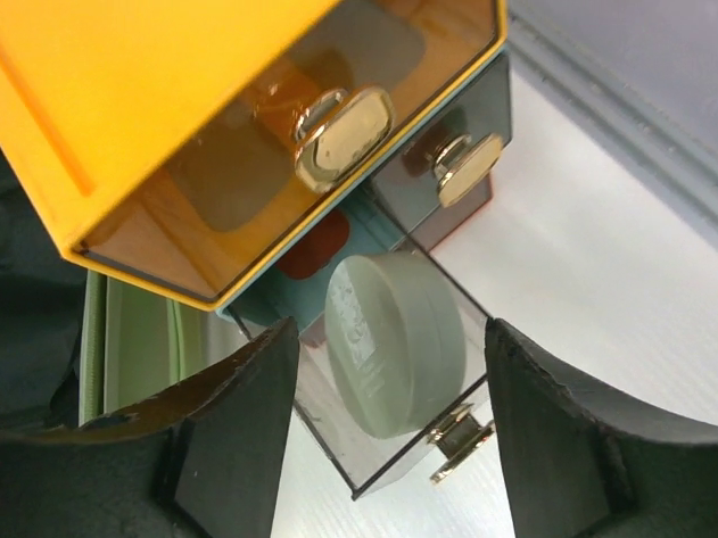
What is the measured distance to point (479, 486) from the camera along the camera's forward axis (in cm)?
29.1

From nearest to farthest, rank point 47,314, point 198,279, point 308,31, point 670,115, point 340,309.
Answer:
point 308,31 → point 198,279 → point 340,309 → point 670,115 → point 47,314

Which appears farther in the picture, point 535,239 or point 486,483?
point 535,239

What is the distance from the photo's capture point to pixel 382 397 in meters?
0.194

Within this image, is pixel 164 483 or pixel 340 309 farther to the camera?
pixel 340 309

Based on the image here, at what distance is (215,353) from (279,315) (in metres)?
0.124

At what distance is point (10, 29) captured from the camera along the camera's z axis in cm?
18.1

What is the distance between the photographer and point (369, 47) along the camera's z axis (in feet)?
0.530

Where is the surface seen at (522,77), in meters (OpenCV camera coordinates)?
(0.132, -0.153, 0.385)

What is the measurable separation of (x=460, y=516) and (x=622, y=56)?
0.352m

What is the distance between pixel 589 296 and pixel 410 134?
17.7 cm

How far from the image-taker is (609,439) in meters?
0.060

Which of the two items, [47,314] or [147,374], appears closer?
[147,374]

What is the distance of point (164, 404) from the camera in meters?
0.085

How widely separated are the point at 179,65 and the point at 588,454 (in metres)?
0.148

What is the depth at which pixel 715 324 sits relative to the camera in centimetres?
27.6

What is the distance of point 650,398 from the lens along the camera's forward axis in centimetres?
27.6

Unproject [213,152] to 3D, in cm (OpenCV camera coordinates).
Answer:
(-4.3, -3.5, 15.1)

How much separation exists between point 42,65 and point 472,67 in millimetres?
154

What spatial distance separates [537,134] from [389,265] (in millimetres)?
210

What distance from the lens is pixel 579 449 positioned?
2.70 inches

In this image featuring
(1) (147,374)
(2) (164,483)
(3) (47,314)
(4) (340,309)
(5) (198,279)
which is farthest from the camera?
(3) (47,314)

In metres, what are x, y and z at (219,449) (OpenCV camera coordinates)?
(-0.023, 0.030, 0.082)
